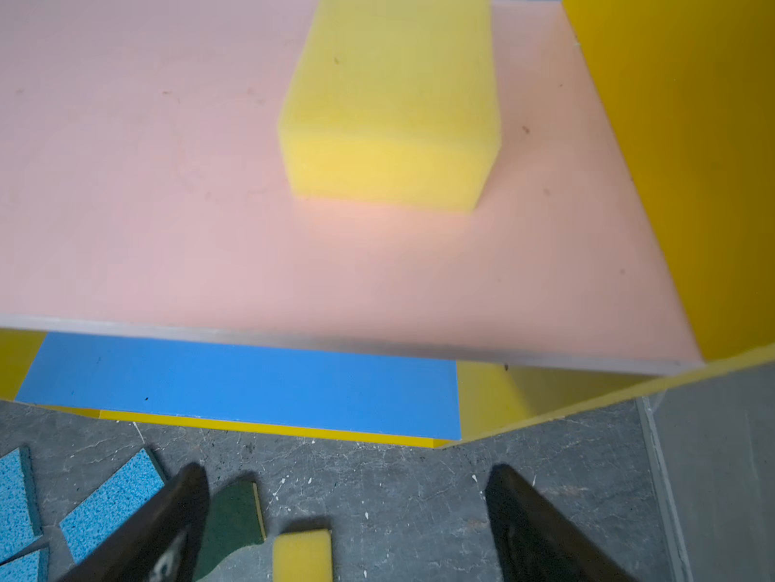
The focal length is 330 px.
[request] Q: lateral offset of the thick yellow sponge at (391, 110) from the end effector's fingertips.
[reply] 0.4 inches right.
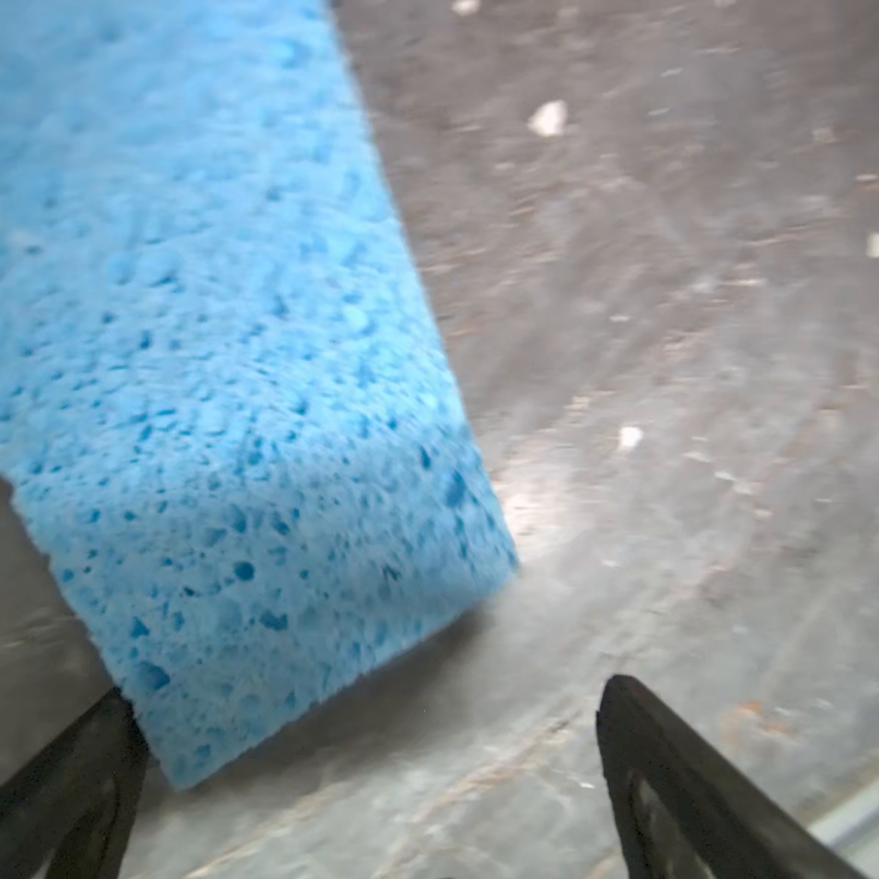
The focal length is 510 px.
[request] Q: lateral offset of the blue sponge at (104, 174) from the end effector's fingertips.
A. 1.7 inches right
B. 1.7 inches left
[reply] B. 1.7 inches left
